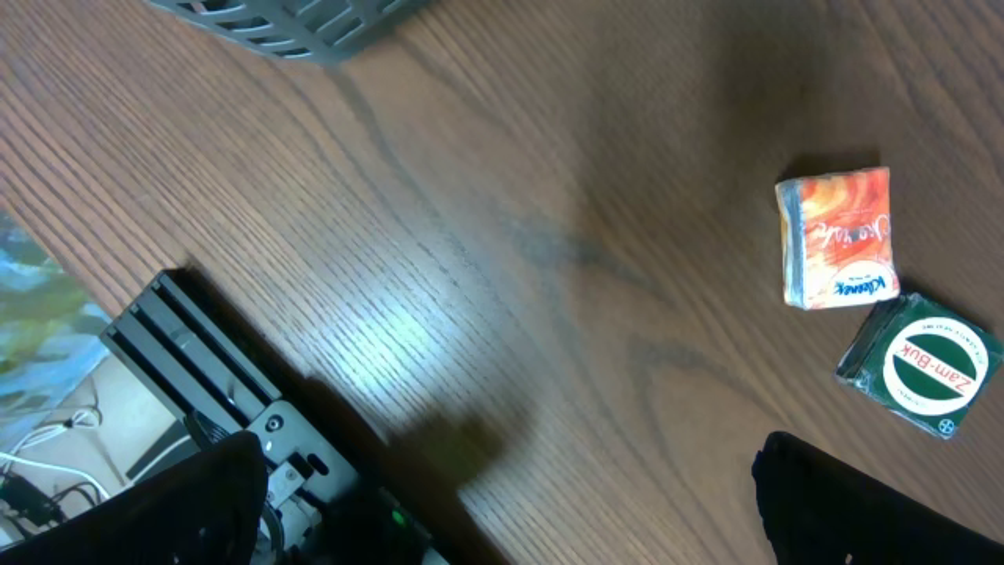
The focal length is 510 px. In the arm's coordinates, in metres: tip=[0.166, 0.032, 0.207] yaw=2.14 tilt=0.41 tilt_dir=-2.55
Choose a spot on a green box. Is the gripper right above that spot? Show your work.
Green box: pixel (921, 360)
Going straight down, the gripper lands at: (508, 320)
Offset right in the picture ≈ 0.233 m
Offset up in the picture ≈ -0.017 m
Picture right, in the arm's axes = (cos(yaw), sin(yaw)) = (cos(2.14), sin(2.14)) = (-0.539, 0.842)
Picture up, in the arm's axes = (-sin(yaw), cos(yaw)) = (-0.842, -0.539)
Move = offset right × picture right + offset up × picture up = 0.233 × (-0.539, 0.842) + (-0.017) × (-0.842, -0.539) = (-0.111, 0.205) m
New position = tip + move = (0.166, 0.032) + (-0.111, 0.205) = (0.055, 0.237) m
Distance to move = √((-0.111)² + 0.205²) = 0.233 m
Lined up (within 0.02 m)? 0.233 ≥ 0.02, so no
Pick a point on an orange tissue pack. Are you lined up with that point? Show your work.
Orange tissue pack: pixel (835, 204)
Going straight down, the gripper lands at: (508, 320)
Offset right in the picture ≈ 0.175 m
Offset up in the picture ≈ 0.068 m
Picture right, in the arm's axes = (cos(yaw), sin(yaw)) = (cos(2.14), sin(2.14)) = (-0.539, 0.842)
Picture up, in the arm's axes = (-sin(yaw), cos(yaw)) = (-0.842, -0.539)
Move = offset right × picture right + offset up × picture up = 0.175 × (-0.539, 0.842) + 0.068 × (-0.842, -0.539) = (-0.152, 0.111) m
New position = tip + move = (0.166, 0.032) + (-0.152, 0.111) = (0.014, 0.143) m
Distance to move = √((-0.152)² + 0.111²) = 0.188 m
Lined up (within 0.02 m)? 0.188 ≥ 0.02, so no
